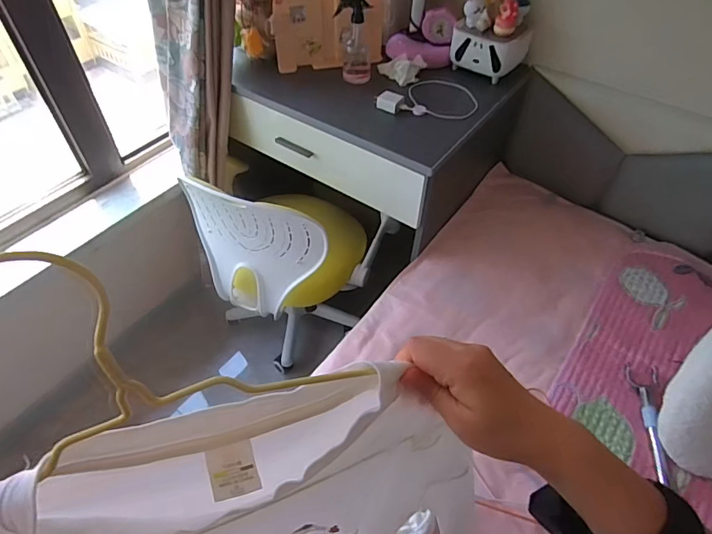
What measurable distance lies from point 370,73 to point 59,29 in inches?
28.47

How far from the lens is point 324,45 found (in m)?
1.166

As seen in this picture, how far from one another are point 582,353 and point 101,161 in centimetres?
130.4

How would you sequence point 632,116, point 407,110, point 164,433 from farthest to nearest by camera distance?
1. point 632,116
2. point 407,110
3. point 164,433

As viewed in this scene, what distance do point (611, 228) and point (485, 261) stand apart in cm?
36.4

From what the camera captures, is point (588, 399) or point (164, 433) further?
point (588, 399)

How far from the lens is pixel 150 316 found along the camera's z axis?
1478 millimetres

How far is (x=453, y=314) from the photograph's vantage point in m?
1.058

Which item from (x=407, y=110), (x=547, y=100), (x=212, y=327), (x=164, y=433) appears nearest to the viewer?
(x=164, y=433)

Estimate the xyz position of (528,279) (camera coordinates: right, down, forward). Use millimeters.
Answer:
(421, 32, 1134)

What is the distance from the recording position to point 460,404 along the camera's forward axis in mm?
298

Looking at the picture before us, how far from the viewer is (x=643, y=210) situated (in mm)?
1265

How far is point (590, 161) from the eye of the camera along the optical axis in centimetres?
134.5

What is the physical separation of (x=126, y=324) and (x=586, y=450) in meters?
1.439

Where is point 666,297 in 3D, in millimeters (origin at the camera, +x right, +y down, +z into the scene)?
(719, 72, 1085)

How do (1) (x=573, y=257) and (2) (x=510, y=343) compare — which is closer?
(2) (x=510, y=343)

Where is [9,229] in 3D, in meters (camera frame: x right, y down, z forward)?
(-0.865, -0.092, 1.112)

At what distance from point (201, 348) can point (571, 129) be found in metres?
1.362

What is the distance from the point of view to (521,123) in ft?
4.848

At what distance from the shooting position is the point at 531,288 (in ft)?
3.658

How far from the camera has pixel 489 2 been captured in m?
1.061

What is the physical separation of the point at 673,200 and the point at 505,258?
0.455m

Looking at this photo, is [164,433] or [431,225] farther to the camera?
[431,225]
